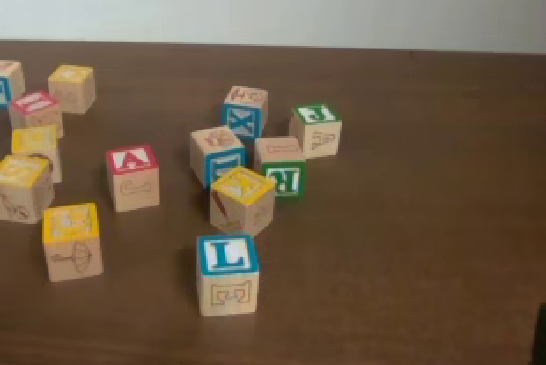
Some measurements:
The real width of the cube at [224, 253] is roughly 3 cm.
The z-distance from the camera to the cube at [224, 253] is 30 cm.
